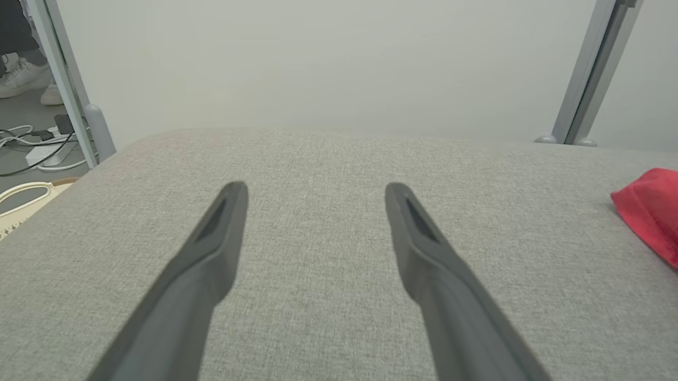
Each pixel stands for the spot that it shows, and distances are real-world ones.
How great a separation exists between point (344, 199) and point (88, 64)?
2.438ft

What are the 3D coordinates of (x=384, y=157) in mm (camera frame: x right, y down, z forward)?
(45, -33, 355)

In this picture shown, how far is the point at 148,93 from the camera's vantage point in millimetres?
741

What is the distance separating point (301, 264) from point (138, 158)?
0.829 feet

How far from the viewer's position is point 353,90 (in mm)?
668

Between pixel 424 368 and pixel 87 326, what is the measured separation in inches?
7.39

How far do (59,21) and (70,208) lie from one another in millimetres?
613

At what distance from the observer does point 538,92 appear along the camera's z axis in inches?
24.42

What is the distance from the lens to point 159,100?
2.450 ft

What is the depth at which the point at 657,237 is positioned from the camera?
0.243m

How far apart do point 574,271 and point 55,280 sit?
0.335m

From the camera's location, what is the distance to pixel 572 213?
0.276 meters

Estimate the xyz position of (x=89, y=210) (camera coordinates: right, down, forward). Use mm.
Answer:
(-212, 17, 296)

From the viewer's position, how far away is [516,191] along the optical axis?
0.300 meters

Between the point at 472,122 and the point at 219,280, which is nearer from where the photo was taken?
the point at 219,280

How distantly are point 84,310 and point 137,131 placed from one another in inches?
27.52

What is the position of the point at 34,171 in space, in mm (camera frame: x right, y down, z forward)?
(-889, -54, 999)

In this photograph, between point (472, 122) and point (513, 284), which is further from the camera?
point (472, 122)

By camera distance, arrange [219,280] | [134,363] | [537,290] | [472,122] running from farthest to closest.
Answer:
1. [472,122]
2. [537,290]
3. [219,280]
4. [134,363]

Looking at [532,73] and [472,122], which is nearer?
[532,73]

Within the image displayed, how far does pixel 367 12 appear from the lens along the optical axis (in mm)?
586

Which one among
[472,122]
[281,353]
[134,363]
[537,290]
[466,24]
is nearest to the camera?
[134,363]

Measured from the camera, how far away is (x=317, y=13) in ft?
1.965
